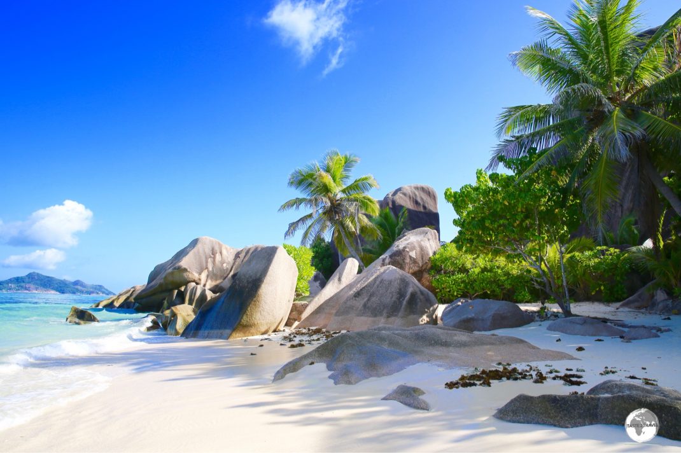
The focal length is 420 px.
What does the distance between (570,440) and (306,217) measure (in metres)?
21.3

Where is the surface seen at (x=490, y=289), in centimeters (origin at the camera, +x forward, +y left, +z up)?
(1382, -494, -207)

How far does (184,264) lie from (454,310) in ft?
68.6

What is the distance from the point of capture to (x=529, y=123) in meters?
12.6

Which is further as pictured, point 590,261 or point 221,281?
point 221,281

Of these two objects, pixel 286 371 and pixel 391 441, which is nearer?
pixel 391 441

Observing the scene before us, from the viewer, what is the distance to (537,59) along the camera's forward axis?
41.1 feet

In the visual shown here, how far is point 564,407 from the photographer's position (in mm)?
3018

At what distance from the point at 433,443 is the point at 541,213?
29.3 ft

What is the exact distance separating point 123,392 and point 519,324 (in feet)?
26.4

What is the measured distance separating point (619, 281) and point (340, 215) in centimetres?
1349

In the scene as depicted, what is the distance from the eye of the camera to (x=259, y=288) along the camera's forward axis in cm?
1099

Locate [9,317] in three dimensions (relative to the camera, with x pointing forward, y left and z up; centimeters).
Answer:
(2075, 1641, -449)

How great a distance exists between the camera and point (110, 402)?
4590mm

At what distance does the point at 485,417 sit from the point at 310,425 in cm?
137

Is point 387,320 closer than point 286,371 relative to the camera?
No

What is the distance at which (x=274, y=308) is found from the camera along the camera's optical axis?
11352 millimetres

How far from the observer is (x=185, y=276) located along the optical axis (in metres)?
26.7

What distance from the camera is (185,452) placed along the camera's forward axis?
300 centimetres

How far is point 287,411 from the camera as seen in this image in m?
3.75

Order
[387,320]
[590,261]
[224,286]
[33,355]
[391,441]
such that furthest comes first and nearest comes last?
[224,286] → [590,261] → [387,320] → [33,355] → [391,441]

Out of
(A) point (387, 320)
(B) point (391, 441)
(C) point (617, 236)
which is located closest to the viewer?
(B) point (391, 441)

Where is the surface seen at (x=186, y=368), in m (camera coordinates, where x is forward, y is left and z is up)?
(6.51, 2.39, -2.20)
